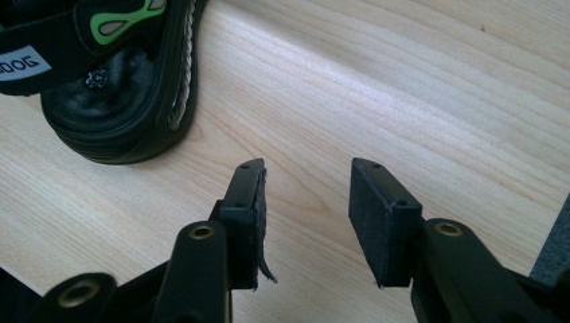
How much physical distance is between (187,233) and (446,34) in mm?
174

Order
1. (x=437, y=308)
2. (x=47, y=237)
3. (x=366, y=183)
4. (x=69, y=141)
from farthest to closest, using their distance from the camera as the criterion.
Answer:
(x=47, y=237), (x=69, y=141), (x=366, y=183), (x=437, y=308)

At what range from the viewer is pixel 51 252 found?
0.527 feet

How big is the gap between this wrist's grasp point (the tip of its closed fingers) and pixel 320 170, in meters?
0.047

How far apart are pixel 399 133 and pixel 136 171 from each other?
0.148 metres

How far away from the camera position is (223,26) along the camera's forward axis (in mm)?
173

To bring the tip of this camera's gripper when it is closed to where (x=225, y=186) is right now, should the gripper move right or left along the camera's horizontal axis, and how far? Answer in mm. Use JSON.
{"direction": "left", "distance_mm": 41}

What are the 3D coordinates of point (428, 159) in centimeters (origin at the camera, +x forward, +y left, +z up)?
(15.5, -7.6, 0.1)

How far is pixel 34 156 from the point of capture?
169mm

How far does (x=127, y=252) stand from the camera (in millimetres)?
158

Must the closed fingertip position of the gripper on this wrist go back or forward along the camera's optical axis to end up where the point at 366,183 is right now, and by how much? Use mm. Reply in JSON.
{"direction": "back", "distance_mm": 26}

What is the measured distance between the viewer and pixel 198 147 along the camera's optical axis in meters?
0.164

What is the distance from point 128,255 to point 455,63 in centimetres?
20.8

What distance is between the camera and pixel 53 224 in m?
0.163

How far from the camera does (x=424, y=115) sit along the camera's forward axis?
0.159 metres

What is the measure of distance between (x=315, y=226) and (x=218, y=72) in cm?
10.3

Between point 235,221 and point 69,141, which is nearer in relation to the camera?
point 235,221

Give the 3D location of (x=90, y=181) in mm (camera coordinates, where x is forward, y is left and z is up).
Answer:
(165, 110, -11)

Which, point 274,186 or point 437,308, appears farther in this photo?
point 274,186

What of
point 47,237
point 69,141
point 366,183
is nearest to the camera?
point 366,183

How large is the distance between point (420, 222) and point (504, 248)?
0.111m

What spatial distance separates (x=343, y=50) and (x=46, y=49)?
0.135 meters

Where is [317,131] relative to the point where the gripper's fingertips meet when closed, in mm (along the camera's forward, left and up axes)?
(49, -10, 23)

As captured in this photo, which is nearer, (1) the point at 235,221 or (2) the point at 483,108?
(1) the point at 235,221

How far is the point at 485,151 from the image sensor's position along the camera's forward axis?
15.4 cm

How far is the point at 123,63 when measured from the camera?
140mm

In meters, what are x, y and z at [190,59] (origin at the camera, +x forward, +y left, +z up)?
(0.158, 0.051, 0.055)
